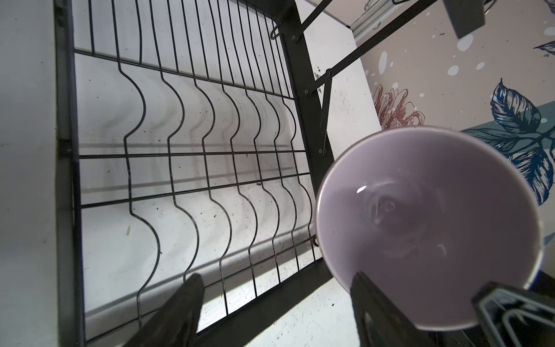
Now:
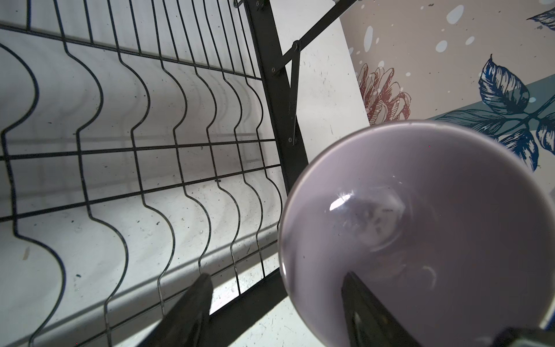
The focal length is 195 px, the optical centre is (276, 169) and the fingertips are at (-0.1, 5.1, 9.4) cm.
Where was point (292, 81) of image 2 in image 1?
[324, 102]
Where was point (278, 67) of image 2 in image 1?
[311, 90]
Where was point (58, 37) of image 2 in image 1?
[158, 68]
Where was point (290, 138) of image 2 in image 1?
[320, 149]
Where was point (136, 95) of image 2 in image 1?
[201, 112]
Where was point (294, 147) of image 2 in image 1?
[323, 157]
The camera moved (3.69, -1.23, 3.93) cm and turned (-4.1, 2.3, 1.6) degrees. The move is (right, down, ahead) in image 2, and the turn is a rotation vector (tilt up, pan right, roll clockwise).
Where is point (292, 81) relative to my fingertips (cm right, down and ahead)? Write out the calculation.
Same point in image 1: (324, 102)
Lens distortion: small
Corrected for the turn = (324, 102) rotated by (4.1, -2.3, -1.6) degrees = (315, 85)
Parallax in x = 315 - 292 = 23 px
Pixels from centre = 315 - 276 = 39 px
Depth = (focal length · move right - pixels from centre · move ahead) / parallax = (195 · 3.69 - 39 · 3.93) / 23 = (719.55 - 153.27) / 23 = 566.28 / 23 = 24.6 cm
Right of the camera ≈ 2.1 cm
Down from the camera ≈ -10.4 cm
Offset = (right, down, depth) - fingertips = (2.1, -10.4, 24.6) - (-0.1, 5.1, 9.4) = (2.2, -15.5, 15.2) cm
Is that point where the fingertips would close? no
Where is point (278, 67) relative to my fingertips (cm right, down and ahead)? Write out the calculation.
Same point in image 1: (311, 90)
Lens distortion: small
Corrected for the turn = (311, 90) rotated by (4.1, -2.3, -1.6) degrees = (302, 73)
Parallax in x = 302 - 278 = 24 px
Pixels from centre = 302 - 276 = 26 px
Depth = (focal length · move right - pixels from centre · move ahead) / parallax = (195 · 3.69 - 26 · 3.93) / 24 = (719.55 - 102.18) / 24 = 617.37 / 24 = 25.7 cm
Right of the camera ≈ 0.3 cm
Down from the camera ≈ -12.6 cm
Offset = (right, down, depth) - fingertips = (0.3, -12.6, 25.7) - (-0.1, 5.1, 9.4) = (0.4, -17.7, 16.3) cm
Is that point where the fingertips would close? no
